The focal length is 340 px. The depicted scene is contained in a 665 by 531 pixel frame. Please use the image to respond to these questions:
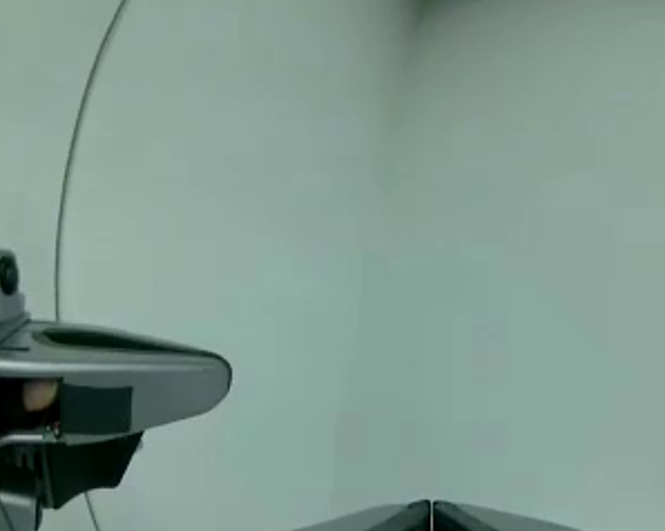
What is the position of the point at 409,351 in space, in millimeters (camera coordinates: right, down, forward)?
(198, 225, 858)

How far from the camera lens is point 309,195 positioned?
0.87m

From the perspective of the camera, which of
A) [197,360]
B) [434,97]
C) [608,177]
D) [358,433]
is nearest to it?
[197,360]

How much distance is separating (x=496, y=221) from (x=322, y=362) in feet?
1.91

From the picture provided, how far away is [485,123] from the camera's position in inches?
35.33

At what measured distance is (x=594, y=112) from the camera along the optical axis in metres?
0.69

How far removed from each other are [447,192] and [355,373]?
1.907 ft

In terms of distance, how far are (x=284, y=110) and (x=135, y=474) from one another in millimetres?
808

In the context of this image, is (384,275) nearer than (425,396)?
No

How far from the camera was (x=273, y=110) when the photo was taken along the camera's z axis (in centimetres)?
79.8

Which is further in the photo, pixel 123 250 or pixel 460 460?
pixel 460 460

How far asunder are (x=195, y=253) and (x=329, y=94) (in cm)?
55.4

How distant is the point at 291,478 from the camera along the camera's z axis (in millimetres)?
766

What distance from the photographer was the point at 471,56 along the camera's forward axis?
3.295 ft

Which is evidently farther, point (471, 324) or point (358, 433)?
point (358, 433)

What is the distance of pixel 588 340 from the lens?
0.56 m

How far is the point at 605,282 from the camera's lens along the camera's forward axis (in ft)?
1.88

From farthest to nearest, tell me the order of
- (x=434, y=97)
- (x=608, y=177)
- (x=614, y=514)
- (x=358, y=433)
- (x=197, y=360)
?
(x=434, y=97) > (x=358, y=433) > (x=608, y=177) > (x=614, y=514) > (x=197, y=360)

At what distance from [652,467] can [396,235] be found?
0.89m

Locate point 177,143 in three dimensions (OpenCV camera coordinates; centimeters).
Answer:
(-29.1, -22.9, 64.4)

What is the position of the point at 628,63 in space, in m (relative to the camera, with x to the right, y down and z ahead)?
(0.726, -0.604, 0.652)

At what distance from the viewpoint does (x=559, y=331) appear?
2.013ft

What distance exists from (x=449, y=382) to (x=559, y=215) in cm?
49.2
